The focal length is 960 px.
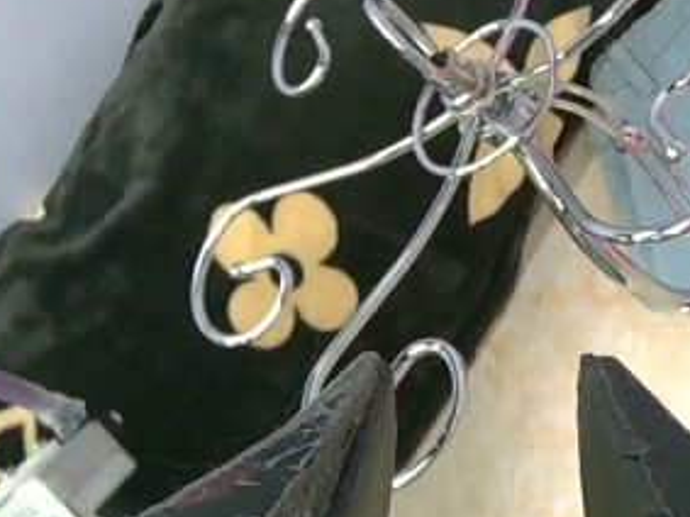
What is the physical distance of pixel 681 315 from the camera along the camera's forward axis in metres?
0.583

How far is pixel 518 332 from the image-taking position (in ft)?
2.252

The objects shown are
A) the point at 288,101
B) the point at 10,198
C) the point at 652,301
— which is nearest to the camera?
the point at 652,301

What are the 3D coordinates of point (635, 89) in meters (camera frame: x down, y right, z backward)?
(-0.118, 0.201, -0.640)

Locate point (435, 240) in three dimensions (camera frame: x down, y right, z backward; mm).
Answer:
(-13, 64, -664)

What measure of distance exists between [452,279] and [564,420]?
0.422 ft

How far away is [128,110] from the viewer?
2.258 feet

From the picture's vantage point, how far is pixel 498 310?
705 millimetres

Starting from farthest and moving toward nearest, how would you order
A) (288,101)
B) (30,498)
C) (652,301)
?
(288,101) > (652,301) > (30,498)

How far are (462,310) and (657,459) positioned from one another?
1.963ft

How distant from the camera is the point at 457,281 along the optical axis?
0.681m

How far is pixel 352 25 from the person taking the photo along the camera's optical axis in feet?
2.038

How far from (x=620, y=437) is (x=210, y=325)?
55.6 cm

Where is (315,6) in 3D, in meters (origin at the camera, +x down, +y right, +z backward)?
(-0.162, -0.017, -0.622)

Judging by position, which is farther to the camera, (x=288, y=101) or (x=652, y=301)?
(x=288, y=101)

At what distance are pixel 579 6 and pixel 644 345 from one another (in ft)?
0.778

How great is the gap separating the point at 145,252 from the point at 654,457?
58.4 centimetres

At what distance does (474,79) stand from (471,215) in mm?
382

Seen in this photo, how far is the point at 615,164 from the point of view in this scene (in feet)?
2.130

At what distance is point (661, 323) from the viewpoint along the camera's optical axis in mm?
593

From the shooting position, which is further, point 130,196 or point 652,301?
point 130,196

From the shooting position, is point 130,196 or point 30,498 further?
point 130,196

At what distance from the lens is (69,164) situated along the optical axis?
735 mm
